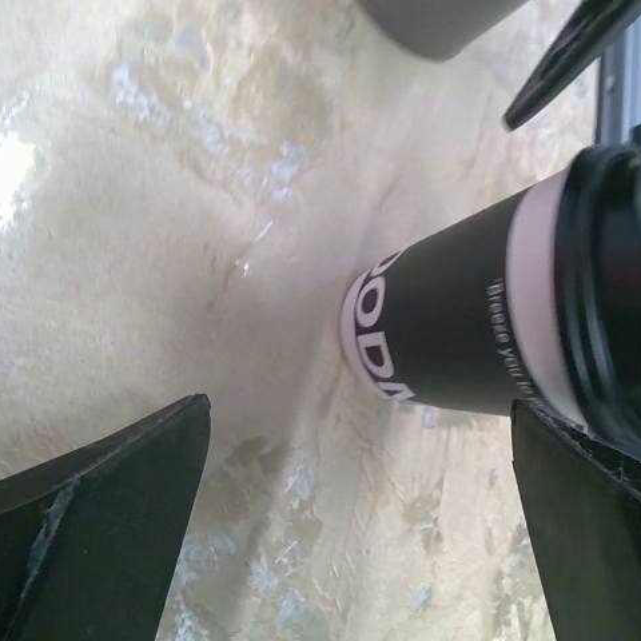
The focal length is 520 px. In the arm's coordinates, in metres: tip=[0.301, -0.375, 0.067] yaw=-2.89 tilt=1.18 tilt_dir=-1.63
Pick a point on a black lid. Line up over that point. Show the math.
Black lid: at (634, 297)
Going straight down, the gripper lands at: (271, 419)
Gap right in the image ≈ 0.029 m
Gap up in the image ≈ 0.022 m
Image right, in the arm's axes = (cos(yaw), sin(yaw)) = (cos(-2.89), sin(-2.89)) = (-0.969, -0.249)
Image up, in the arm's axes = (-sin(yaw), cos(yaw)) = (0.249, -0.969)
Move = gap right × image right + gap up × image up = 0.029 × (-0.969, -0.249) + 0.022 × (0.249, -0.969) = (-0.023, -0.029) m
Target = tip + move = (0.301, -0.375) + (-0.023, -0.029) = (0.278, -0.404) m
Length of the move = √((-0.023)² + (-0.029)²) = 0.037 m
Lined up before moving (within 0.02 m)? 0.037 ≥ 0.02, so no
